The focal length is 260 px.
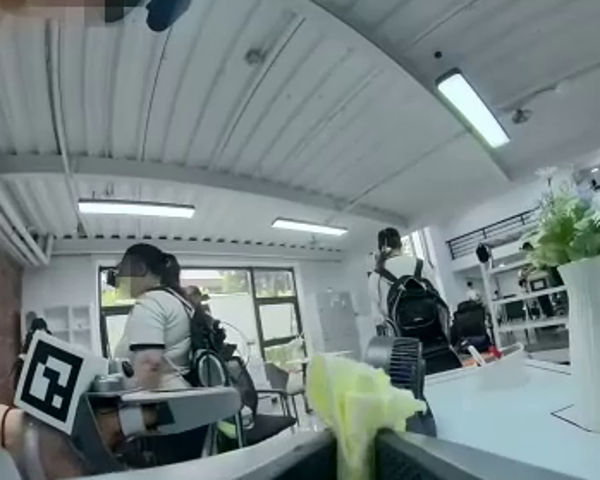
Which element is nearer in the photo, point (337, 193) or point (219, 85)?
point (219, 85)

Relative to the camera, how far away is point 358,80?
6.680 ft

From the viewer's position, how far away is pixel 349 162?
307.3 cm

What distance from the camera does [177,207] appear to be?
281.3 centimetres

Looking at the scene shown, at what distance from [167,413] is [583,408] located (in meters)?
0.500

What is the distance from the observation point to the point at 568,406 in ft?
0.723

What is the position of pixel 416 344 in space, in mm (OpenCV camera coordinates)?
(175, 156, 341)

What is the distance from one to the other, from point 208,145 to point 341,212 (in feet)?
6.501

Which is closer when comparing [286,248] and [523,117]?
[523,117]

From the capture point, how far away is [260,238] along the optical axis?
4786 mm

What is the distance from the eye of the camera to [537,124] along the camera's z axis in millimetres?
2226

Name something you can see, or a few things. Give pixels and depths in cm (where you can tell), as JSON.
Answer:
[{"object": "plant", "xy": [576, 226], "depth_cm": 20.0}, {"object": "cloth", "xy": [358, 415]}, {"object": "fan", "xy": [406, 367], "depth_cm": 31.0}]

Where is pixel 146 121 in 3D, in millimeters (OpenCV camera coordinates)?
(-1334, -1054, 2173)

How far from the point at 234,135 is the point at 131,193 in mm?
1498

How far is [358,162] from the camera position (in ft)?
10.091

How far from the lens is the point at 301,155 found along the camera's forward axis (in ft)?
9.528

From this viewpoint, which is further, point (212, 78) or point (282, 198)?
point (282, 198)

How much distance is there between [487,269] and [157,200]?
14.353 feet
